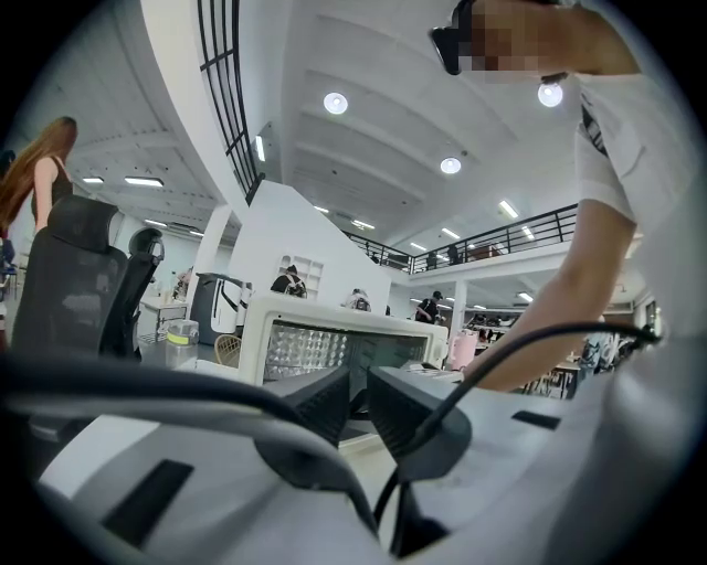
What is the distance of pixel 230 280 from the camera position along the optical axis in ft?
7.271

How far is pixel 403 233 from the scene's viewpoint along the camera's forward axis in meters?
6.696

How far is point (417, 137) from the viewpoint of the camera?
3.446 metres

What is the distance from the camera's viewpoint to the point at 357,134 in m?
3.720

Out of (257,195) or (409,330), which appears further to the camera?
(257,195)

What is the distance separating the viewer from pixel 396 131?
344.6cm

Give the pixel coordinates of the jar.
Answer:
(180, 340)

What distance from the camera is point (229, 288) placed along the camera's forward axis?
2191 millimetres

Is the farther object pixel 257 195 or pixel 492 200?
pixel 492 200

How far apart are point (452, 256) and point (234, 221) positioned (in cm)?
609.2

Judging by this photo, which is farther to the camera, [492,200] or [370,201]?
[370,201]

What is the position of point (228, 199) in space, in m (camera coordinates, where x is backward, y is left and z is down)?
(-2.385, 2.316, -1.538)

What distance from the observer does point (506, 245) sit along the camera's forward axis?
3.208 metres

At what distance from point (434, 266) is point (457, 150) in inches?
147.45

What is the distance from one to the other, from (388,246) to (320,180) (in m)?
3.580

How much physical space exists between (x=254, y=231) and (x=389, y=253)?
4.653 metres

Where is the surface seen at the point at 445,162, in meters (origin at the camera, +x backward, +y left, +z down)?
(-3.292, -2.218, -3.008)

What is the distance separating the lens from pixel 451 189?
451.4 centimetres
